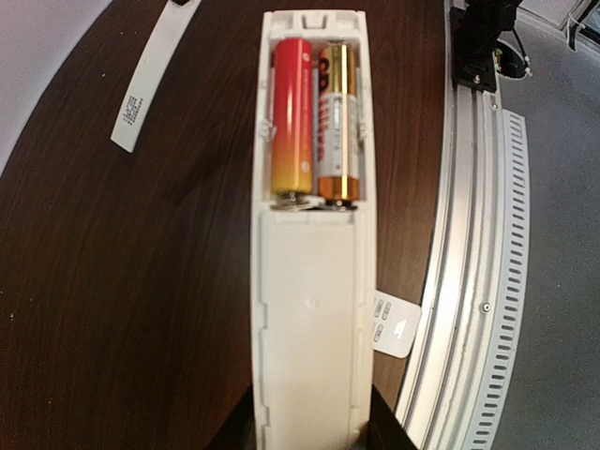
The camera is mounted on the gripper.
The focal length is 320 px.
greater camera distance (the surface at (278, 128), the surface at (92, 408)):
the surface at (92, 408)
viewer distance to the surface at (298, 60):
7 centimeters
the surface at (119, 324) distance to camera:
31 centimeters
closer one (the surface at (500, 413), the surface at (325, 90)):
the surface at (325, 90)
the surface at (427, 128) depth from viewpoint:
36 centimeters
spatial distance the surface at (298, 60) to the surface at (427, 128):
34 centimeters
